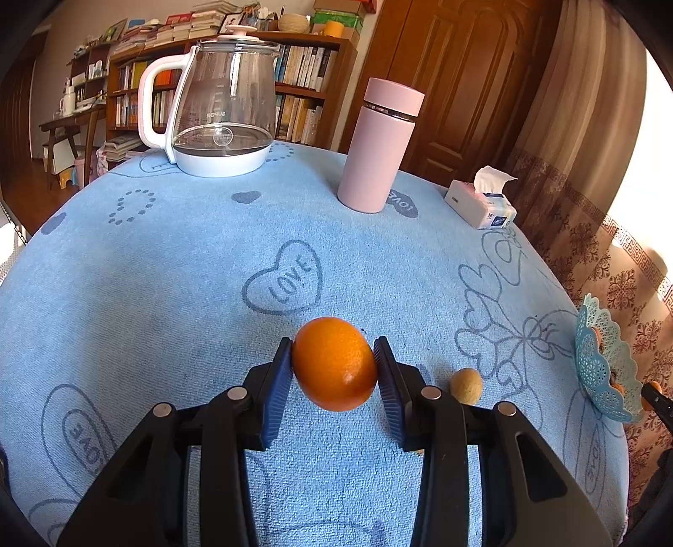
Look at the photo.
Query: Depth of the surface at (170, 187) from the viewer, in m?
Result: 0.241 meters
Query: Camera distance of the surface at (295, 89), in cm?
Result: 86.3 centimeters
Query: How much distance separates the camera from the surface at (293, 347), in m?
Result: 0.112 meters
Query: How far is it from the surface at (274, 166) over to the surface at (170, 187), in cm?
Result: 15.5 centimeters
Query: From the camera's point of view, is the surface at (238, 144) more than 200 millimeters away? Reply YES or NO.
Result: YES
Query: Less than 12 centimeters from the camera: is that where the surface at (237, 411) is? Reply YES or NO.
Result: YES
